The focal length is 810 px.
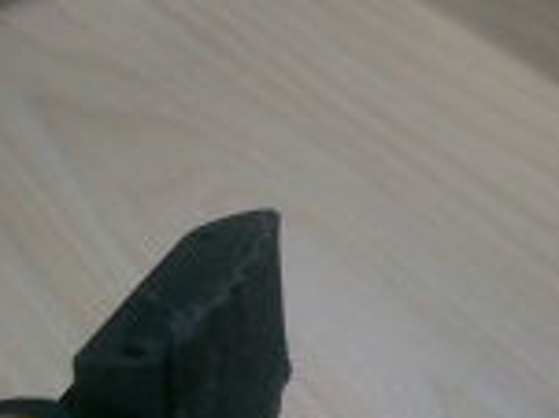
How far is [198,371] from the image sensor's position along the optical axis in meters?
0.07

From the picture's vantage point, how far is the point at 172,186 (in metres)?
0.23

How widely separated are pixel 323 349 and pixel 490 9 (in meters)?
0.13

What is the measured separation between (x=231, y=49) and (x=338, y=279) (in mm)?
97

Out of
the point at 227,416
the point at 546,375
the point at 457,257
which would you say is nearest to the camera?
the point at 227,416

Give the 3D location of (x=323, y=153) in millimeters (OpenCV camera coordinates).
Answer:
(13, -16, 230)

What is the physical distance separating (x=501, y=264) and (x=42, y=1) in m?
0.19

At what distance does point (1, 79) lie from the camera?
27.8 centimetres

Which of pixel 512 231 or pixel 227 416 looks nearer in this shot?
pixel 227 416

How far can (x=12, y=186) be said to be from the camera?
9.72 inches

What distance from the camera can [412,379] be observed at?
0.598ft

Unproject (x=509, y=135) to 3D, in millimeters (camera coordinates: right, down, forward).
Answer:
(65, -21, 221)

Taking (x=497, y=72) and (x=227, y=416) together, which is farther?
(x=497, y=72)

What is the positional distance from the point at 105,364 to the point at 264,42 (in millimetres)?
207

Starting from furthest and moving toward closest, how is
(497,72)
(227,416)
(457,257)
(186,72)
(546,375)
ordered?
(186,72) > (497,72) > (457,257) > (546,375) > (227,416)

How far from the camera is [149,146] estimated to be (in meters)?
0.25

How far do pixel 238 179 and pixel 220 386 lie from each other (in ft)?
0.51

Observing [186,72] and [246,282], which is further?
[186,72]

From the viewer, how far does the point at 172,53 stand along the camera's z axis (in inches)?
10.65

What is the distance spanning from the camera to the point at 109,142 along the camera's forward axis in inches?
9.85

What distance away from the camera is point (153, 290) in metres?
0.08

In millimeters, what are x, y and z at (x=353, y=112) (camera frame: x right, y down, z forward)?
(22, -28, 238)

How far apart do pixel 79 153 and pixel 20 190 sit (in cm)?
1.9
